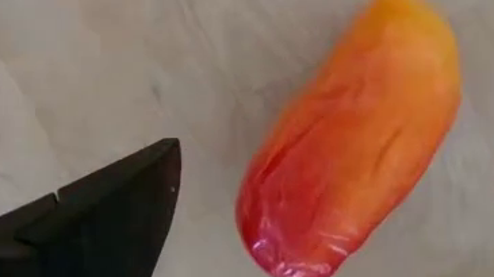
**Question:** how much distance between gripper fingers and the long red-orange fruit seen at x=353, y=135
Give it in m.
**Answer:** 0.037

